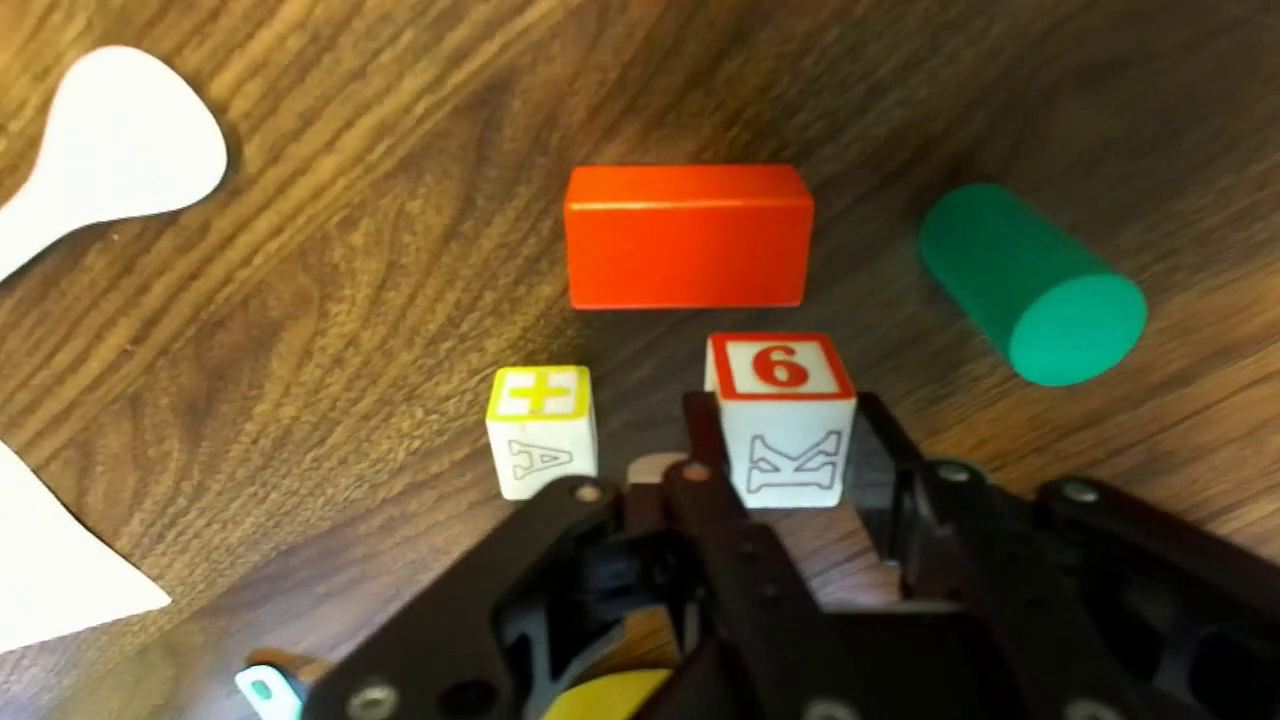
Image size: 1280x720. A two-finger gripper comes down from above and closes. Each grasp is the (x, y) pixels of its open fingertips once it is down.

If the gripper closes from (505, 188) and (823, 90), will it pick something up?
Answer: No

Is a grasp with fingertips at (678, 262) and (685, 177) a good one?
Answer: No

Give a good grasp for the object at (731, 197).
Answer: [[531, 157], [816, 275]]

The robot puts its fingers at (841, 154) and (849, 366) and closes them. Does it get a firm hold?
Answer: No

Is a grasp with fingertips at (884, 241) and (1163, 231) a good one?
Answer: Yes

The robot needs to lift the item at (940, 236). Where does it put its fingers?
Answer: [[931, 336], [1106, 193]]

